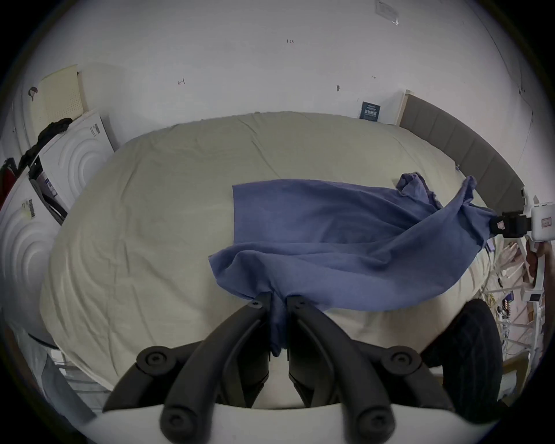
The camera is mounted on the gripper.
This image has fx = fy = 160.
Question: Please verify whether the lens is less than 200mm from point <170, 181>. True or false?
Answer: false

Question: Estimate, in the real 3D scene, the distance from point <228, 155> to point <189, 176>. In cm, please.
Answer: The Euclidean distance from point <228, 155> to point <189, 176> measures 13.3cm.

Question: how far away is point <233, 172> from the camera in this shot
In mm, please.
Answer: The z-distance from the camera to point <233, 172> is 388mm.

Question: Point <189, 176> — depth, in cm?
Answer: The distance from the camera to point <189, 176> is 38.2cm.

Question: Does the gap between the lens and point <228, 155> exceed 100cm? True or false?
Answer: false

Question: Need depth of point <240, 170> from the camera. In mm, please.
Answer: The distance from the camera to point <240, 170> is 394mm.

